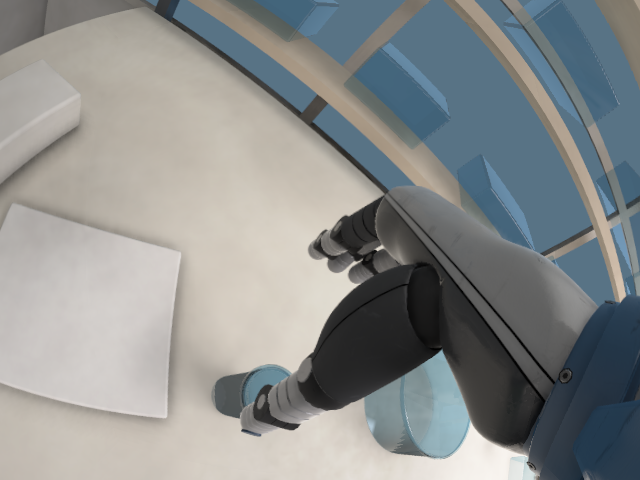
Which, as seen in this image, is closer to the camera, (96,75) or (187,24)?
(96,75)

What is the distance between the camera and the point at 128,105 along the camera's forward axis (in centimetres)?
49.1

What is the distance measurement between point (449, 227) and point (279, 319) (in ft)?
1.444

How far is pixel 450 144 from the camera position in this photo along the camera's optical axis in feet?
3.153

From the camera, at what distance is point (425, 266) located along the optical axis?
0.108 meters

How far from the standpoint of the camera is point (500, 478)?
0.660 metres

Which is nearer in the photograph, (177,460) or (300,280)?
(177,460)

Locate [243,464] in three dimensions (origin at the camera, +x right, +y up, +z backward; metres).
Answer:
(-0.113, -0.332, -0.345)

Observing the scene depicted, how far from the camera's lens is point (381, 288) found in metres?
0.106

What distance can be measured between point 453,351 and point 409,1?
959 millimetres

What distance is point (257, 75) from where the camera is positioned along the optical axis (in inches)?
39.32

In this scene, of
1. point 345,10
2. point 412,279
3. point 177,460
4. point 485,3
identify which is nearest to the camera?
point 412,279

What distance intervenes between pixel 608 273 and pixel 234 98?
1.661 metres

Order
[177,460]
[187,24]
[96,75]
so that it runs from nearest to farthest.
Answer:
1. [177,460]
2. [96,75]
3. [187,24]

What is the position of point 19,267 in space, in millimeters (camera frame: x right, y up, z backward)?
(-403, -37, -254)

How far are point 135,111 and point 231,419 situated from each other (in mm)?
600

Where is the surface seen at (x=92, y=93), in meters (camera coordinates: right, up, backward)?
(-0.474, 0.305, -0.443)

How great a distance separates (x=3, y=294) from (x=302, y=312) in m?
0.496

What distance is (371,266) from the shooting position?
0.272 metres

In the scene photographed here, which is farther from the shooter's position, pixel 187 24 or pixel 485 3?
pixel 187 24

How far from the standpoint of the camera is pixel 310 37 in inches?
33.42

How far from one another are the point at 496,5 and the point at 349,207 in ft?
2.573

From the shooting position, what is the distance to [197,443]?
1.069 ft
